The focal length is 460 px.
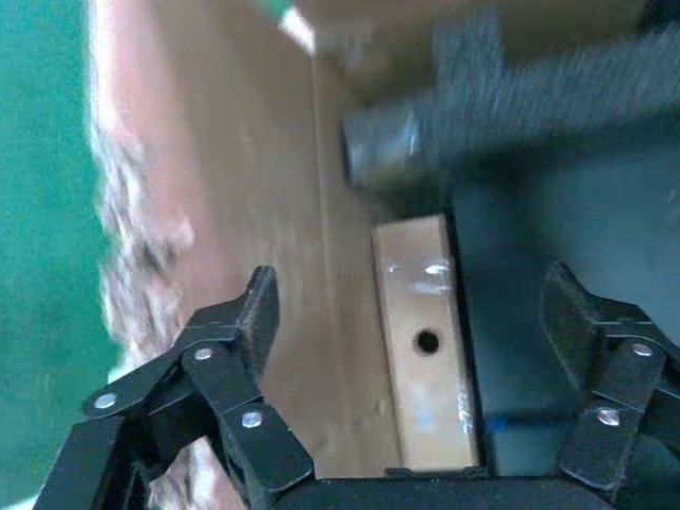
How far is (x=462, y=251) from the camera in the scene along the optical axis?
315mm

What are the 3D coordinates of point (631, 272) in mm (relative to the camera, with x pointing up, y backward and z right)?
(-11, -270, 180)

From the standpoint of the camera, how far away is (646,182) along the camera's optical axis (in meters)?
0.267

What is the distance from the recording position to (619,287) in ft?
0.894

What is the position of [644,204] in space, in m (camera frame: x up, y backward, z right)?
(0.031, -0.267, 0.187)

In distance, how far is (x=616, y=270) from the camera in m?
0.273

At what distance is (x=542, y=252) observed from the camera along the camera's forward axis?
0.292 meters

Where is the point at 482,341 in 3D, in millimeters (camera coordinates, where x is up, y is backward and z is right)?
(-59, -308, 98)

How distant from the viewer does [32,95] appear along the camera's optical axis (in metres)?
0.463

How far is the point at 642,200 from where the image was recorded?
268 mm

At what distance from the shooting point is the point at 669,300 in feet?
0.857

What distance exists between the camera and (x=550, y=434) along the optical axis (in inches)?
11.40
